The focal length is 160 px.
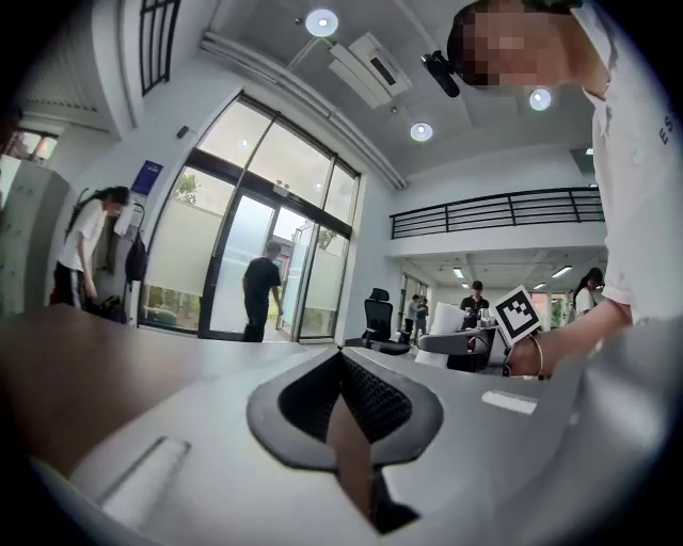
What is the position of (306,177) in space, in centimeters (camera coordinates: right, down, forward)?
(-68.2, -186.8, 296.2)

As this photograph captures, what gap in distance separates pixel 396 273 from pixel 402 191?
8.266 ft

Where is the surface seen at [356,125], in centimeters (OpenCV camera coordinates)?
(42.3, -374.5, 332.6)

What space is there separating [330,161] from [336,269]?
2.550m

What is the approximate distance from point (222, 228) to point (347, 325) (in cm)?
286.6

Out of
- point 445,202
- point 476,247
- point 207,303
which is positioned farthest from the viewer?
point 445,202

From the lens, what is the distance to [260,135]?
222.8 centimetres

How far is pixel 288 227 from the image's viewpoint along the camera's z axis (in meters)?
3.086

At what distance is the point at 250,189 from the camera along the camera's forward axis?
2206mm

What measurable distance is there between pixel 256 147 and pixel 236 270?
2.119 metres

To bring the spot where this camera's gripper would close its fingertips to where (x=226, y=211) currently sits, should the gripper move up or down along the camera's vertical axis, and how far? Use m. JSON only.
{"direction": "up", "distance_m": 0.904}

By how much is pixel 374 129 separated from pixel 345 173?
58.37 inches

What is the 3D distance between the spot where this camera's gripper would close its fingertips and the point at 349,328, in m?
3.436

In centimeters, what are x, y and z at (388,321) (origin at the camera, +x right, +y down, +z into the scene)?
(70.1, 75.4, 222.1)

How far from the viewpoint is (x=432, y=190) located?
3706 millimetres

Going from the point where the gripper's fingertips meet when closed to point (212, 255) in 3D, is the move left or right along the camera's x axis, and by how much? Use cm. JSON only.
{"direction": "left", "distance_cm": 178.2}

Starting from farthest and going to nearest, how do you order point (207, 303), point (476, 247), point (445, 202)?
point (445, 202), point (476, 247), point (207, 303)

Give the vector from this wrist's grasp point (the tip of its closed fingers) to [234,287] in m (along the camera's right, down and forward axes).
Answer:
(-1.593, 0.212, 2.032)

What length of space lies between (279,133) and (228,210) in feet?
6.225

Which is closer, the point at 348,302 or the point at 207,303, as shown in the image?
the point at 207,303

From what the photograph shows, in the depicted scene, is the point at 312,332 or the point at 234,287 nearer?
the point at 234,287

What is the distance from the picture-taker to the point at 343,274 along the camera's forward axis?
3.591 m

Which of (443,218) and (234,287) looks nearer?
(234,287)

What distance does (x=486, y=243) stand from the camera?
256.8 cm

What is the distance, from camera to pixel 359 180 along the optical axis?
396.1cm

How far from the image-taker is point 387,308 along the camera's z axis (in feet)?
7.457

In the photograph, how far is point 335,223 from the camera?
11.130ft
